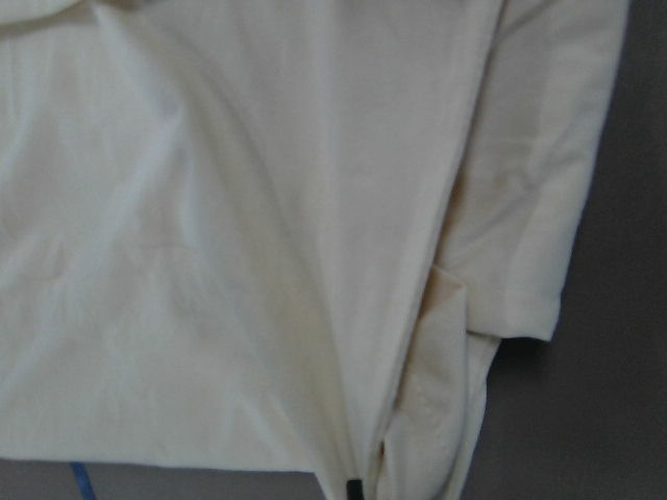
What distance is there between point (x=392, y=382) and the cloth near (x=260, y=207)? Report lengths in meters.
0.086m
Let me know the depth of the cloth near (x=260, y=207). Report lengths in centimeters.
19.6cm
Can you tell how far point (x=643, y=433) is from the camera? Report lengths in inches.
6.6in
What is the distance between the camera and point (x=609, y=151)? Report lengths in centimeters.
15.8cm
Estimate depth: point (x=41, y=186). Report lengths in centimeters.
23.4cm
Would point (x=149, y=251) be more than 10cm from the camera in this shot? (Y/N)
Y
